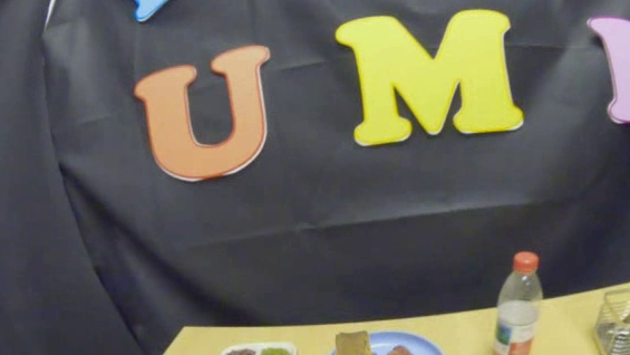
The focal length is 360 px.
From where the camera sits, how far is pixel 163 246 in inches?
32.34

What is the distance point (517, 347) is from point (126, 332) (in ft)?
3.113

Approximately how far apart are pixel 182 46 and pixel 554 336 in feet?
3.426

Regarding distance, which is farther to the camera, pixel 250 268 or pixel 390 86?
pixel 250 268

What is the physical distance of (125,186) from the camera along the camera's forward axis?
797mm

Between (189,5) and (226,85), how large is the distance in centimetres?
28.3

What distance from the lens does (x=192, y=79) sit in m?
0.770

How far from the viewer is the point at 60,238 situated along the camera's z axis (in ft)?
2.351

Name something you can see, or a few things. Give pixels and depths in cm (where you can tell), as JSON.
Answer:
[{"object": "blue plate", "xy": [425, 351], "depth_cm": 51.1}, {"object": "red-capped bottle", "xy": [517, 314], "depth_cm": 39.7}, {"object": "wire holder", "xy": [623, 325]}]

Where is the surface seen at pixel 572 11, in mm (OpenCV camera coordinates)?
(562, -491, 586)

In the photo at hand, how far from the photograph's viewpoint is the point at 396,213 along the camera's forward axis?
29.60 inches

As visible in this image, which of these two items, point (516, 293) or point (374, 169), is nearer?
point (516, 293)

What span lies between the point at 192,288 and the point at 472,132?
789 millimetres

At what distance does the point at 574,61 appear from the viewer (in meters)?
0.612

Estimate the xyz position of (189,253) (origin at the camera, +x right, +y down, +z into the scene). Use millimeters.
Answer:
(-314, 202, 828)

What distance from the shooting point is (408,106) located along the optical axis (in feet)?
2.360

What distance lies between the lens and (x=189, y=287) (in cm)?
84.7
